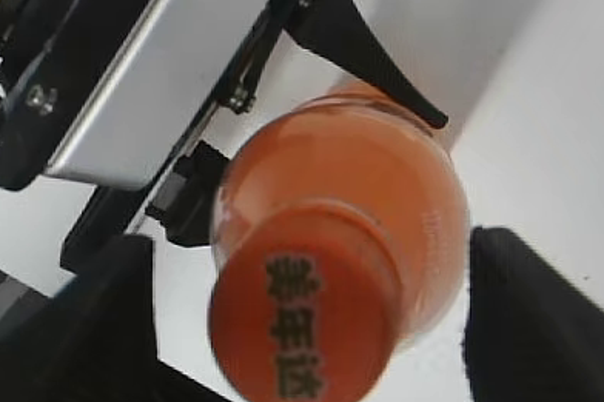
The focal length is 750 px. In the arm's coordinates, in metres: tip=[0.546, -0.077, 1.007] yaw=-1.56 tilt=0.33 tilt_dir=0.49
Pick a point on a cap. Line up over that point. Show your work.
Cap: pixel (304, 321)
Going straight down, the gripper lands at: (312, 290)
Offset right in the image: about 0.001 m
Offset up in the image: about -0.001 m
Image right, in the arm's axes = (cos(yaw), sin(yaw)) = (cos(-1.56), sin(-1.56)) = (0.011, -1.000)
Image up, in the arm's axes = (-sin(yaw), cos(yaw)) = (1.000, 0.011)
Move = offset right * image right + offset up * image up = 0.001 * (0.011, -1.000) + (-0.001) * (1.000, 0.011) = (-0.001, -0.001) m
Target = tip + move = (0.546, -0.077) + (-0.001, -0.001) = (0.545, -0.078) m
Length of the move = sqrt((-0.001)^2 + (-0.001)^2) = 0.001 m
Lined up already (within 0.02 m)? 0.001 < 0.02, so yes
